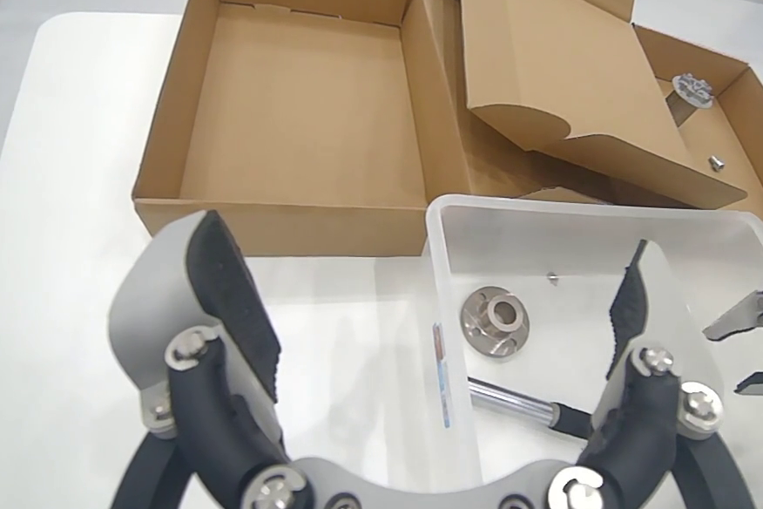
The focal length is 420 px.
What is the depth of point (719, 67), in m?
0.584
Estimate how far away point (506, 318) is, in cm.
33.7
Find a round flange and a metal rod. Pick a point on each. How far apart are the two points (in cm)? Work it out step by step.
Round flange: at (493, 316), depth ~ 32.4 cm
Metal rod: at (501, 399), depth ~ 29.7 cm
Offset in the image plane ~ 5.4 cm
Depth offset = 32.4 - 29.7 = 2.7 cm
Total distance = sqrt(offset in the image plane**2 + depth offset**2) = sqrt(5.4**2 + 2.7**2) = 6.0 cm
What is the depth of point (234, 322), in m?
0.092
